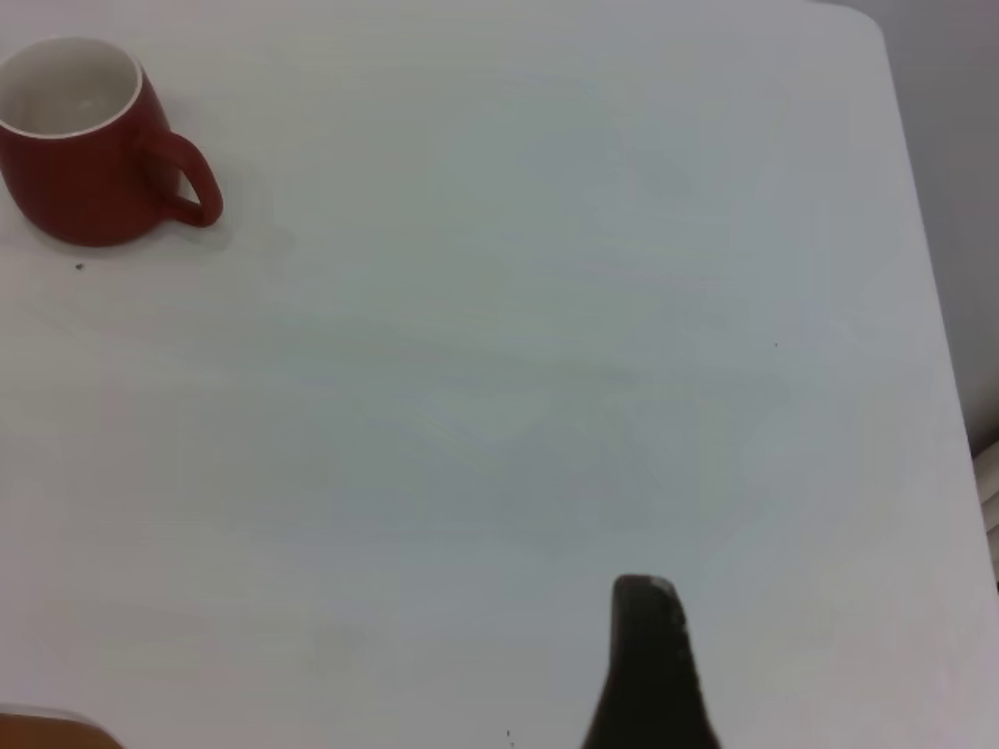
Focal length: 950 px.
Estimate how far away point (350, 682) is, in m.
0.435
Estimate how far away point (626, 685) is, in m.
0.098
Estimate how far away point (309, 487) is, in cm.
48.1
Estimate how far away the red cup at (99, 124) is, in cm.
48.9
